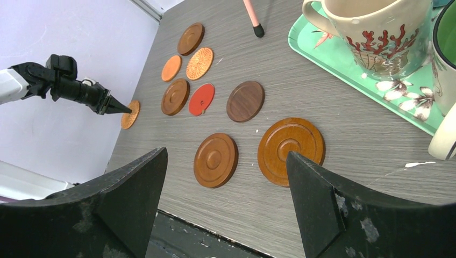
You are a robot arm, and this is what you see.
> The mint floral tray at <404, 95> from the red disc at <201, 99>, distance?
Approximately 399 mm.
> 200 mm wide hole, the grooved brown coaster at <246, 99> pass or not
Yes
